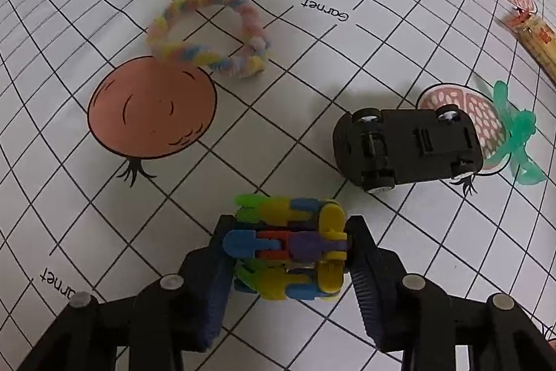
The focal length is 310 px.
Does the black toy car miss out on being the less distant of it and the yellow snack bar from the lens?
No
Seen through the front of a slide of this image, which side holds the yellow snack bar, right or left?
Right
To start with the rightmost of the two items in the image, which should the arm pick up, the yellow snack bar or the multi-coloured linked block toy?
The yellow snack bar
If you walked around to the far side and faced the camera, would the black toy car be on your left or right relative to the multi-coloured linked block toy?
Left
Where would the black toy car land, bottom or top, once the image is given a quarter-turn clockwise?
Bottom
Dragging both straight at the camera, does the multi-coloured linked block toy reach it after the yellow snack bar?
No
